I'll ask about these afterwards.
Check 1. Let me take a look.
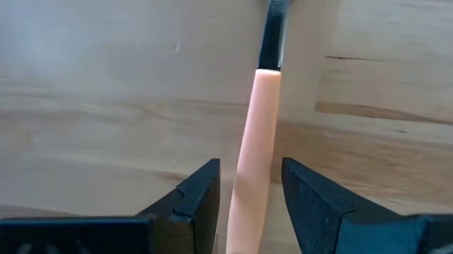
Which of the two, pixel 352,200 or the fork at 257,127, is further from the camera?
The fork at 257,127.
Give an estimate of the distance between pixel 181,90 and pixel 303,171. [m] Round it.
0.06 meters.
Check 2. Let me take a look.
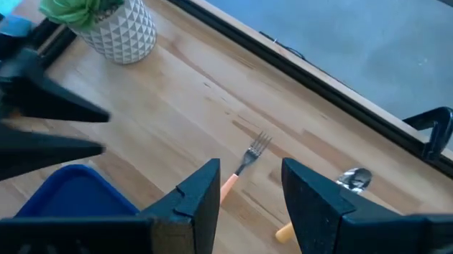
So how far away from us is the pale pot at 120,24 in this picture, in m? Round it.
0.40 meters.
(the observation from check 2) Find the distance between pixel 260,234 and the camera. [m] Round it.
0.40 meters.
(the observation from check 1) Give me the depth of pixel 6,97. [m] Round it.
0.13 meters.
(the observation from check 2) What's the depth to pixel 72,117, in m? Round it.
0.22 meters.
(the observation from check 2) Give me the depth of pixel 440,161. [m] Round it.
0.38 meters.
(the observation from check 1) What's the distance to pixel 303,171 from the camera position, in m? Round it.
0.09 meters.
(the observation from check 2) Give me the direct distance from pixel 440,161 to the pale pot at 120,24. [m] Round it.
0.58 meters.
